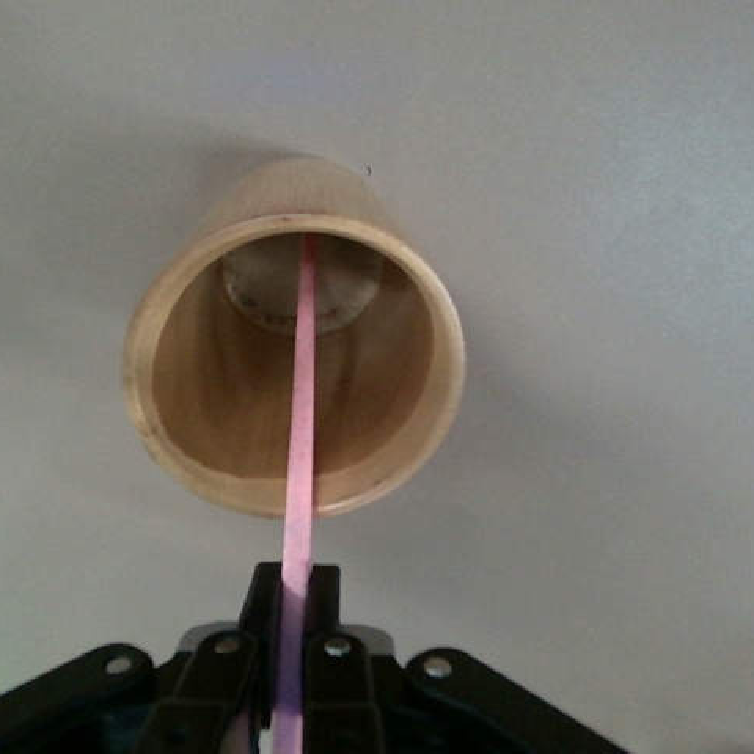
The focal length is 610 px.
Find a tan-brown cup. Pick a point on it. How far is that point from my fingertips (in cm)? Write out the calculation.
Where the fingertips would meet: at (299, 600), depth ≈ 16.4 cm
Tan-brown cup: at (208, 352), depth ≈ 18.4 cm
Forward = object depth − fingertip depth = 18.4 − 16.4 = 2.0 cm
Right of the fingertips ≈ -2.9 cm
Down from the fingertips ≈ -6.8 cm
Straight-line distance = √(forward² + right² + down²) = √(2.0² + (-2.9)² + (-6.8)²) = 7.7 cm
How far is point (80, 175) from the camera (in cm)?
23.3
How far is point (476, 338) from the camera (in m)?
0.271
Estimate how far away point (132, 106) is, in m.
0.223
